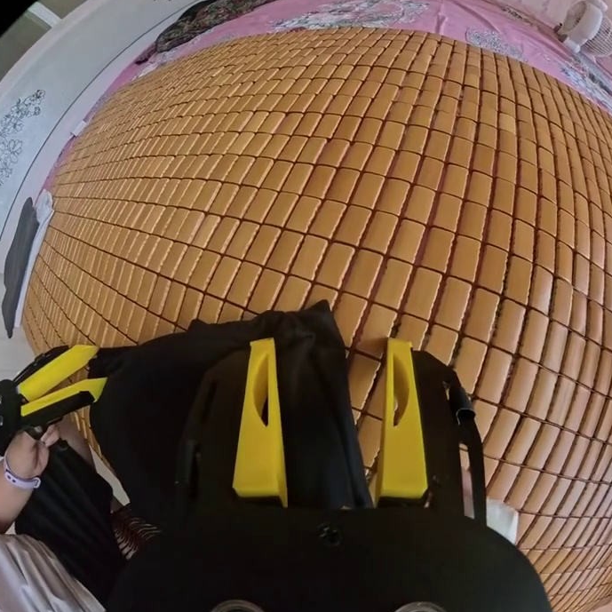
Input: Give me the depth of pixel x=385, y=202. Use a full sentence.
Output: From the viewpoint of this photo, pixel x=385, y=202 is 0.198 m away.
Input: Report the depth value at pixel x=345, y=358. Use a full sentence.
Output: The depth of pixel x=345, y=358 is 0.176 m.
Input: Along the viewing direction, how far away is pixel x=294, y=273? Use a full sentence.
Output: From where the picture was taken, pixel x=294, y=273 is about 0.205 m away.
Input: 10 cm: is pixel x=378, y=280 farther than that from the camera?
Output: Yes
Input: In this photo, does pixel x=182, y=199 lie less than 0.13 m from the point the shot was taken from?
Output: No
